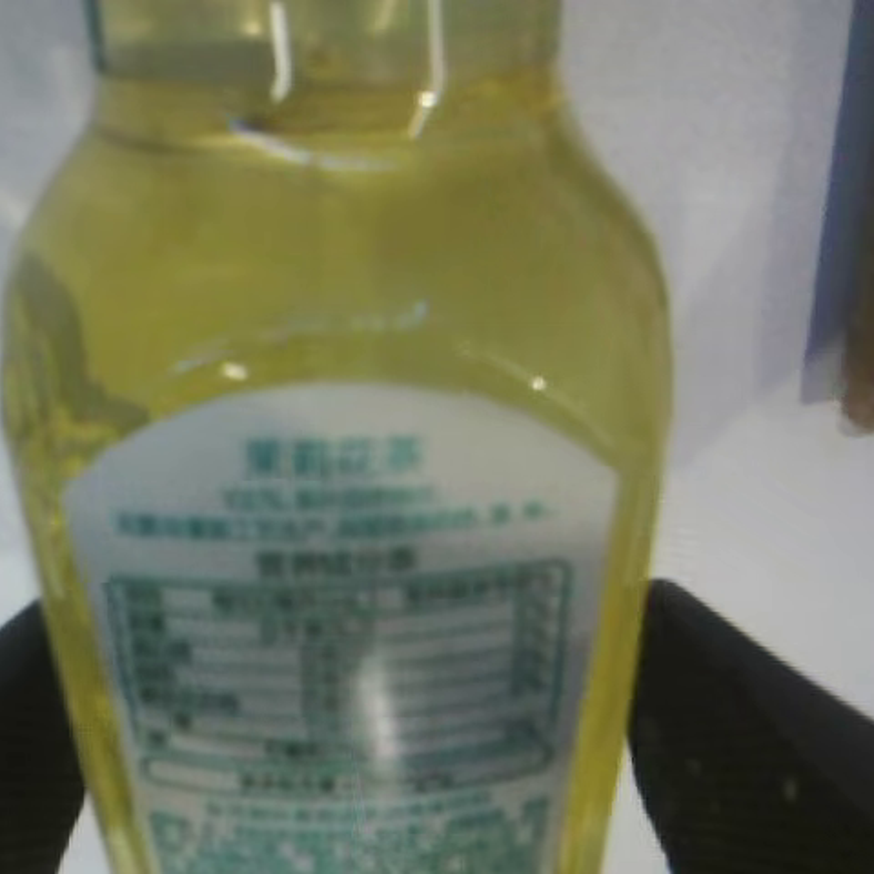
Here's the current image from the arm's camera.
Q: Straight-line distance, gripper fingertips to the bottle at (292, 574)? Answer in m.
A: 0.054 m.
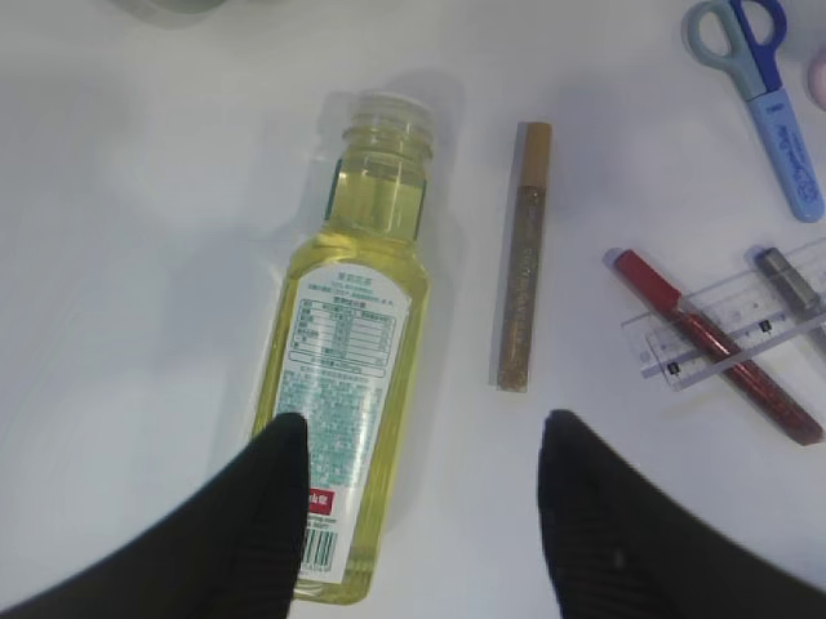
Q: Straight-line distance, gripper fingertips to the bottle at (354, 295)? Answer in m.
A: 0.130 m.
